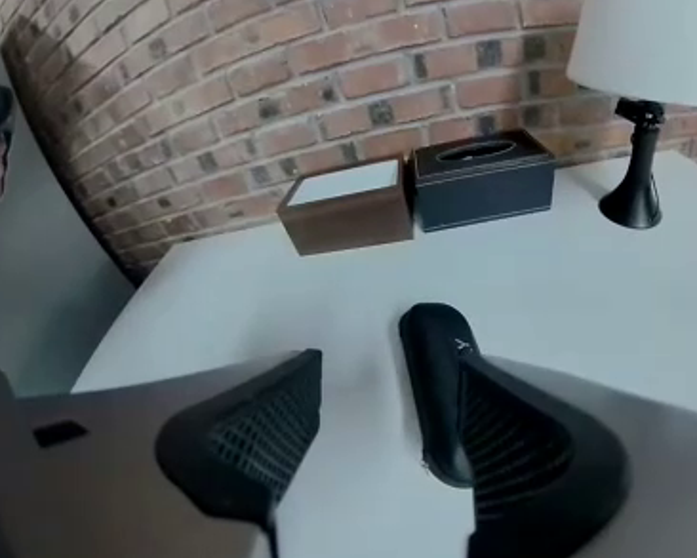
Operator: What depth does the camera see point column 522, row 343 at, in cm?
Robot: 27.1 centimeters
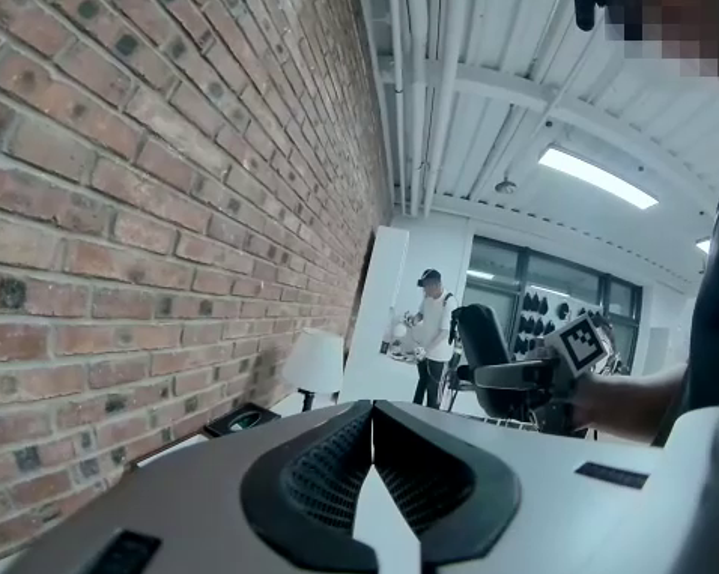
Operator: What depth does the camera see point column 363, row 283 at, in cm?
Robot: 212.4 centimeters
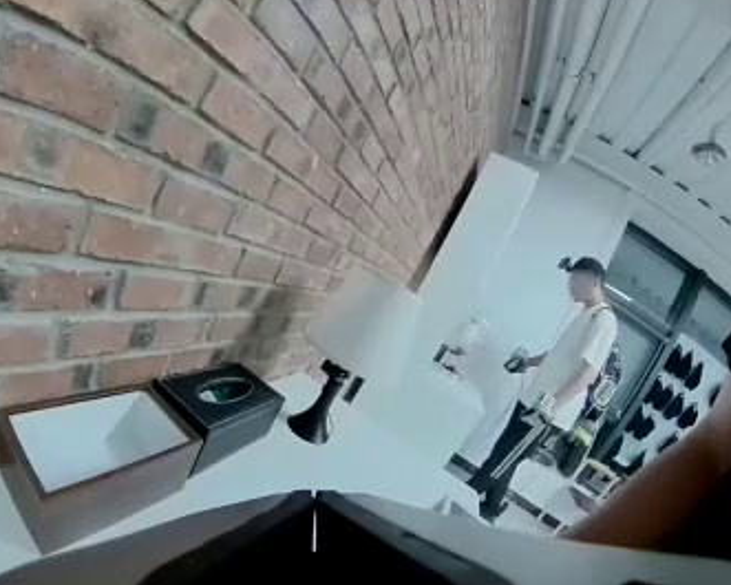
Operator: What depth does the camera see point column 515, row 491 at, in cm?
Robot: 255.4 centimeters
